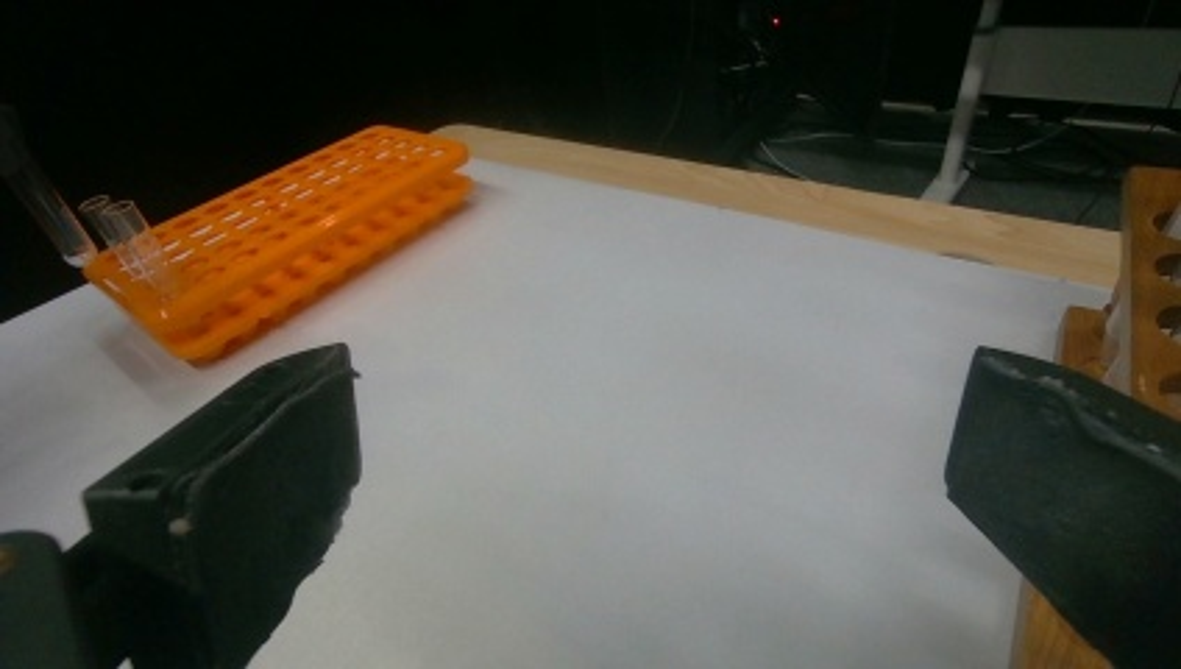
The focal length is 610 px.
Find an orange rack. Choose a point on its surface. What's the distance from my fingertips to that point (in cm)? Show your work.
Where the fingertips would meet: pixel (636, 380), depth: about 11.2 cm
Orange rack: pixel (277, 241), depth: about 38.3 cm
Ahead = object depth - fingertip depth = 38.3 - 11.2 = 27.1 cm
Right of the fingertips: about -20.7 cm
Down from the fingertips: about -6.8 cm
Straight-line distance = sqrt(ahead^2 + right^2 + down^2) = sqrt(27.1^2 + (-20.7)^2 + (-6.8)^2) = 34.8 cm
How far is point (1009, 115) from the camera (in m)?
1.768
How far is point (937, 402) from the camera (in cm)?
26.9
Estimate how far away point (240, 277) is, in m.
0.354
